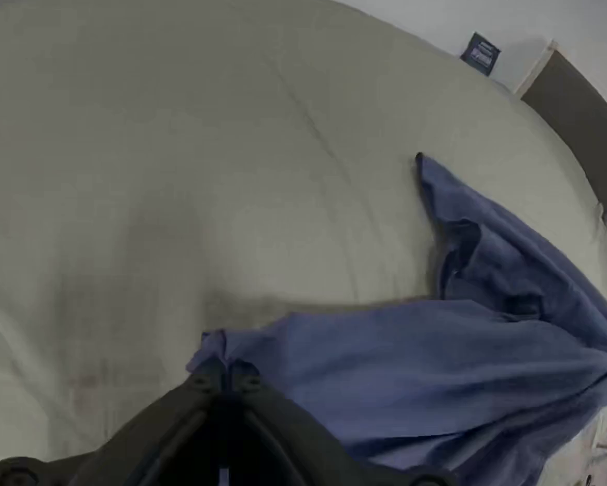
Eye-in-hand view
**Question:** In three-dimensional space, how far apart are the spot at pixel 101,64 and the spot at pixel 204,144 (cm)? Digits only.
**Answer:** 17.3

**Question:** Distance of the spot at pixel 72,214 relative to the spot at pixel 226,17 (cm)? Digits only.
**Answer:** 41.3

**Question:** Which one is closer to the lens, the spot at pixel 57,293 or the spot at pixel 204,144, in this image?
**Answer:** spot at pixel 57,293

